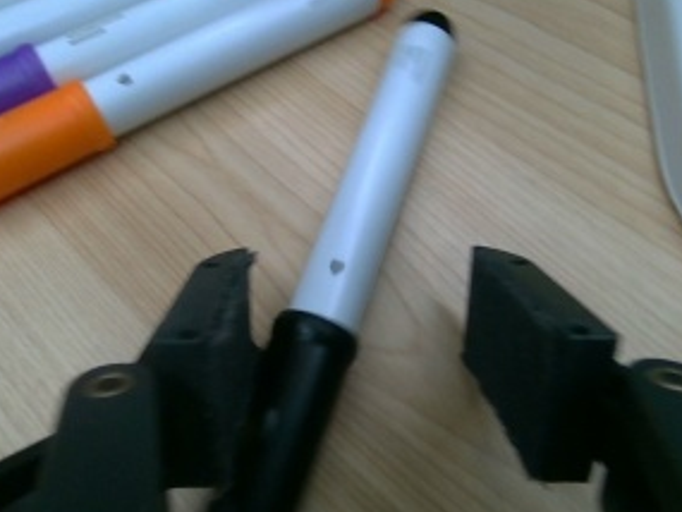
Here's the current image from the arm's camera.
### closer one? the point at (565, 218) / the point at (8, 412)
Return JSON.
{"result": "point at (8, 412)"}

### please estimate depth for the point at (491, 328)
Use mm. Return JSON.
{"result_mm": 83}

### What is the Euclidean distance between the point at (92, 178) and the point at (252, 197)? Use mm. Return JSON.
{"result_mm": 41}

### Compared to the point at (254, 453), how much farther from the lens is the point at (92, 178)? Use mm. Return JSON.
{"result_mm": 47}

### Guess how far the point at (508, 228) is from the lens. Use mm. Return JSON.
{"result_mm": 124}

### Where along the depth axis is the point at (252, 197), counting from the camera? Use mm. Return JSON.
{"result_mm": 126}

